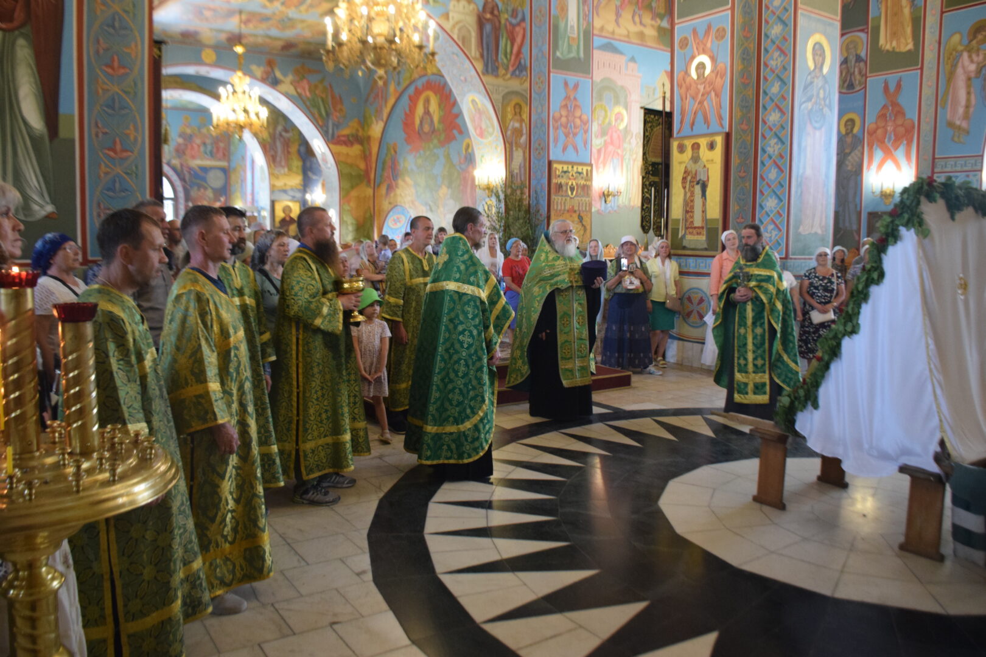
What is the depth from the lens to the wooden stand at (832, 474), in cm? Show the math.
Edges: (816, 478), (848, 483)
Real size across the view ~ 21.7 cm
Apparent size = sqrt((848 - 816)**2 + (483 - 478)**2) = 32 px
Focal length ~ 740 px
Depth = focal length * real size / apparent size = 740 * 21.7 / 32 = 501.8 cm
